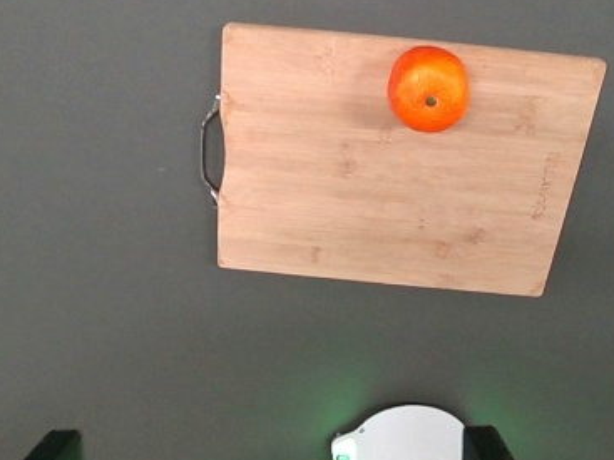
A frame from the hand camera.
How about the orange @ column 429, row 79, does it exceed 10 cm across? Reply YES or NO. NO
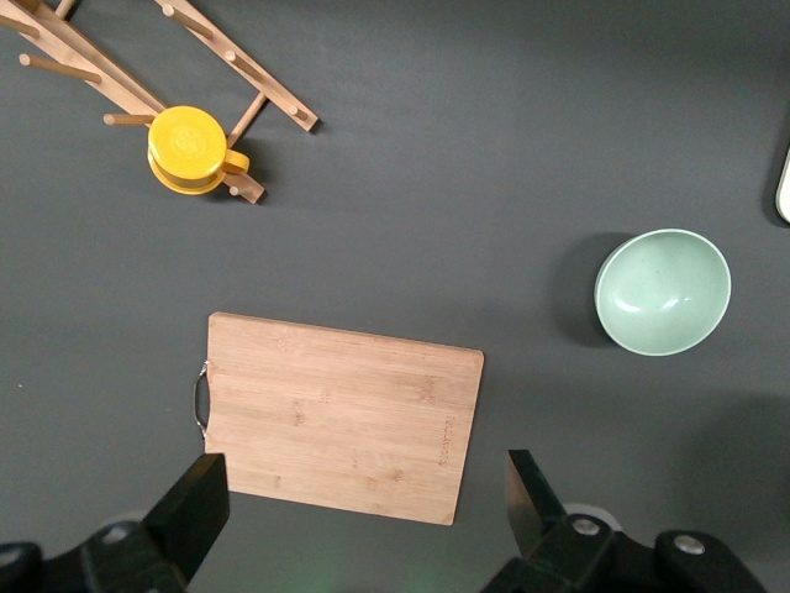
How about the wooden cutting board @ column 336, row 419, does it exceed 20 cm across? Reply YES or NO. YES
